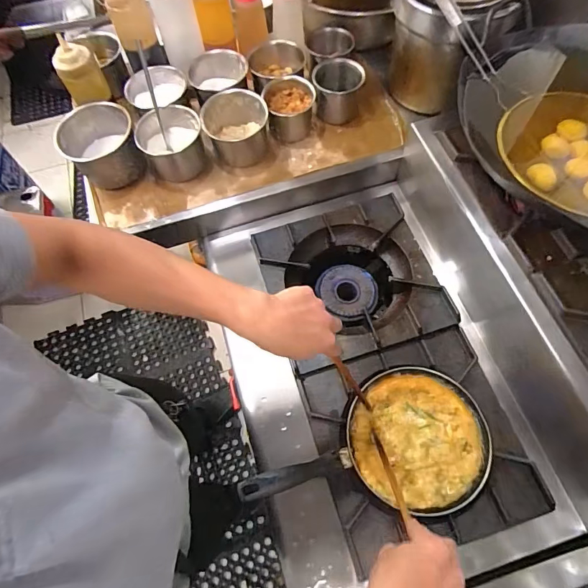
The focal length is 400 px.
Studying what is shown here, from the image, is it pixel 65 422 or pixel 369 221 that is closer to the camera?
pixel 65 422

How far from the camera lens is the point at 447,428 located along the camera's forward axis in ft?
1.963

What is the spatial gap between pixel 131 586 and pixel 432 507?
0.395m

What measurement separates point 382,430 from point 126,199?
2.041 feet

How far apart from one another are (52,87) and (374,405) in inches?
86.75

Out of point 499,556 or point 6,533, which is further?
point 499,556

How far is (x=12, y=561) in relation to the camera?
222 mm

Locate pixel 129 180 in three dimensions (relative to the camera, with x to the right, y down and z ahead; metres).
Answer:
(-0.322, -0.222, 0.786)

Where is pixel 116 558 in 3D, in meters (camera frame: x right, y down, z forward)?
(-0.135, 0.201, 0.306)

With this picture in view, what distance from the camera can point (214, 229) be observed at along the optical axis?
804mm

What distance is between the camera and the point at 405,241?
30.28 inches

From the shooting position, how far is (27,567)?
22.9cm

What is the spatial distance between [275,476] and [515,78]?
0.784 metres

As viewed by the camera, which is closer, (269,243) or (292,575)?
(292,575)

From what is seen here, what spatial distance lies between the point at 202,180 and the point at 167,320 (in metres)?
0.847

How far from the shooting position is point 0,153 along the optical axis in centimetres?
149.8

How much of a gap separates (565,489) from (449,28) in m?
0.752

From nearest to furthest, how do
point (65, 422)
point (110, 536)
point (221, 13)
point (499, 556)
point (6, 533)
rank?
point (6, 533), point (110, 536), point (65, 422), point (499, 556), point (221, 13)

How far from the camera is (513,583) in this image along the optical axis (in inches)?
21.94

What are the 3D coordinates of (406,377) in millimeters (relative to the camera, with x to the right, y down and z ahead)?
(176, 130, 630)

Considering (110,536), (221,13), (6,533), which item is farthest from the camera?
(221,13)

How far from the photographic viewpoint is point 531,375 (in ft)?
2.230

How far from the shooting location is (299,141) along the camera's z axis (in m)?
0.802
